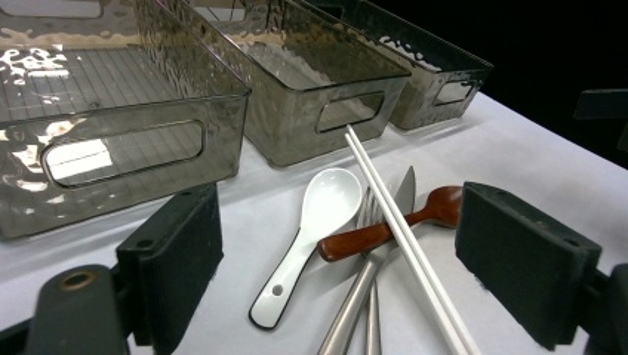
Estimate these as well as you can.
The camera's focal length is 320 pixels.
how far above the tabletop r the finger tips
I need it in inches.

4.1 in.

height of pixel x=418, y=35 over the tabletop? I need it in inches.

2.6 in.

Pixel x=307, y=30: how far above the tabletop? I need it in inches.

1.9 in.

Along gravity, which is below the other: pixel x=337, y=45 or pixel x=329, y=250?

Pixel x=329, y=250.

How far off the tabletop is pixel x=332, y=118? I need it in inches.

1.3 in.

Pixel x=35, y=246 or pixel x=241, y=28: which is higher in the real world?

Pixel x=241, y=28.

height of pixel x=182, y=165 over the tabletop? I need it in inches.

1.1 in.

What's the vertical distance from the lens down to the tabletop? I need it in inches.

7.1 in.

